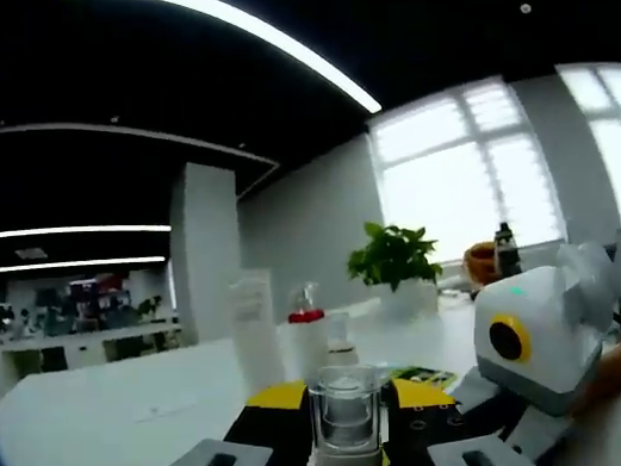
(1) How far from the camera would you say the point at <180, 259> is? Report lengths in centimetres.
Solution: 262.7
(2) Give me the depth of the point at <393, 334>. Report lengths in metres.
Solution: 0.588
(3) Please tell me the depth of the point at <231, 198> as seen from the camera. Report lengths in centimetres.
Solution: 310.2
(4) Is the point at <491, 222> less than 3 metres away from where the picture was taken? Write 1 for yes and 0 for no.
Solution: 1
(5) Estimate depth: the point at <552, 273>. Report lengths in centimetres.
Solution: 8.5
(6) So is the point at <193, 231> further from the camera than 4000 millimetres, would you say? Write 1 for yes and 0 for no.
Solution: 0
